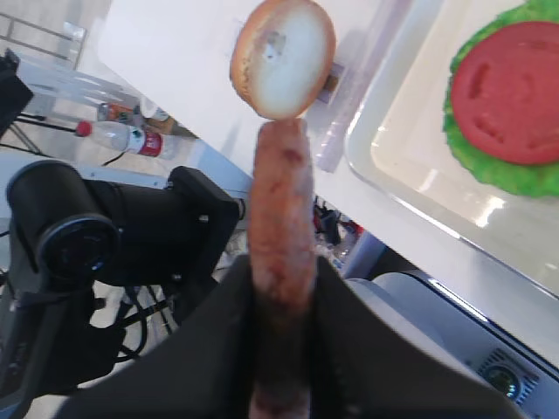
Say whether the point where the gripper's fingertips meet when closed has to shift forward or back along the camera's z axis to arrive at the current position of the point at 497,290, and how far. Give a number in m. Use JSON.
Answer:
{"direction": "forward", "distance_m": 0.155}

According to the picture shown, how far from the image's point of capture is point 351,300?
0.091 metres

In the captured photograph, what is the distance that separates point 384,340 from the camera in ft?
0.247

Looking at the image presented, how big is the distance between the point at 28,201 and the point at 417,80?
1.077ft

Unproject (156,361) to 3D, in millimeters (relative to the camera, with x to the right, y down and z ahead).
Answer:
(-20, 26, 68)

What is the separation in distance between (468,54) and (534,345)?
184 mm

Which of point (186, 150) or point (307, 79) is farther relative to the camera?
point (186, 150)

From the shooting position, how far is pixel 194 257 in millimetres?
450

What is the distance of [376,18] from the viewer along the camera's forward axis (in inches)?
13.83

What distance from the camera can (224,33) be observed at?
46.8 centimetres

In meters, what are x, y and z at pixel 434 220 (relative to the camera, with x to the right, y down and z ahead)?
(0.103, 0.016, 0.288)

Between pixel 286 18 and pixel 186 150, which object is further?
pixel 186 150

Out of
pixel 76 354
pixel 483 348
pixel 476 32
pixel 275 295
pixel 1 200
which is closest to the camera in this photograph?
pixel 275 295

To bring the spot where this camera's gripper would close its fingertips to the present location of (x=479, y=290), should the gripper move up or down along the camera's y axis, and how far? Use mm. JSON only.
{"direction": "down", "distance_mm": 37}

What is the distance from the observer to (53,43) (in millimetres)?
2645

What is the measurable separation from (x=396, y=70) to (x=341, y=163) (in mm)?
85

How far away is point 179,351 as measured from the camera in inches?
2.82

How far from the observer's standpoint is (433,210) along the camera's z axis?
0.297 metres

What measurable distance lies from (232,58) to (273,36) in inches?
1.32

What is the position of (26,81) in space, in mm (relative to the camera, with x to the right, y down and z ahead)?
(-614, -276, 1034)

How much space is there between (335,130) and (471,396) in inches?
12.58

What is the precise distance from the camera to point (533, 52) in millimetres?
249

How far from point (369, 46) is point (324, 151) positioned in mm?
93

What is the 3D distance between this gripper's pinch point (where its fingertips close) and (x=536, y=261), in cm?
21.0

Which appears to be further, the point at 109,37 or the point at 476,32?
the point at 109,37

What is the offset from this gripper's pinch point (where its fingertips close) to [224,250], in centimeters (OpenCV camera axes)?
(-6.2, 3.2, 33.3)

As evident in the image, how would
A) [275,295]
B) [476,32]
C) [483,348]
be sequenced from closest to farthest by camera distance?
[275,295] < [476,32] < [483,348]
